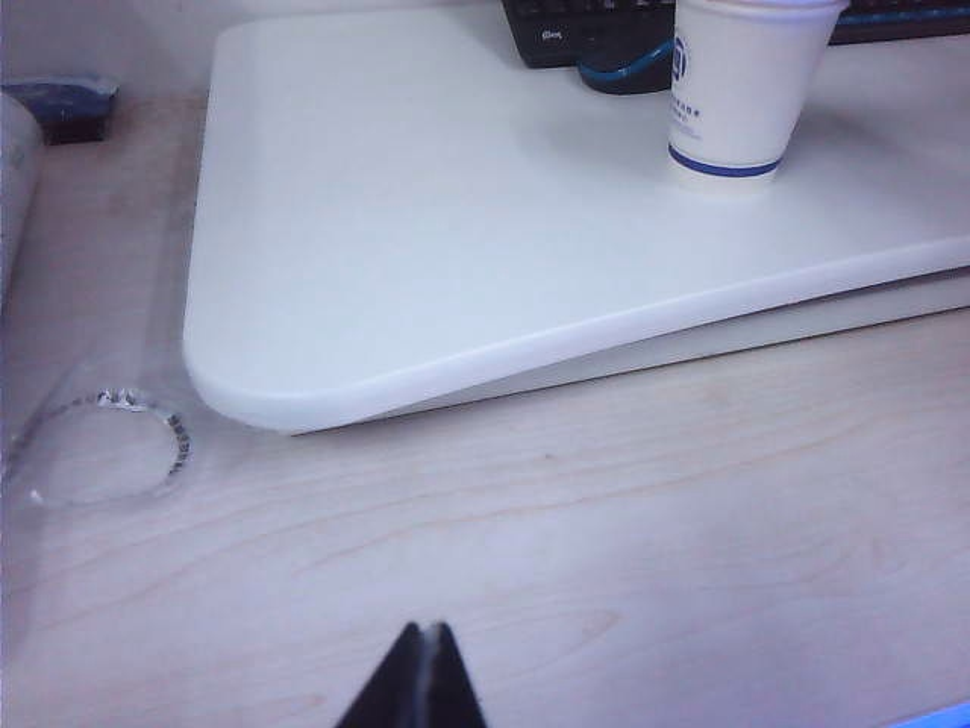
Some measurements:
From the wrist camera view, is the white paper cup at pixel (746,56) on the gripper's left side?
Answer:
no
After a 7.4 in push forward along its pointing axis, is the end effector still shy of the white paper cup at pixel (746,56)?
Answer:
yes
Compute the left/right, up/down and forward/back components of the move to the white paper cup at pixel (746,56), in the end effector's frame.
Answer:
4.3 in to the right, 2.1 in up and 9.8 in forward
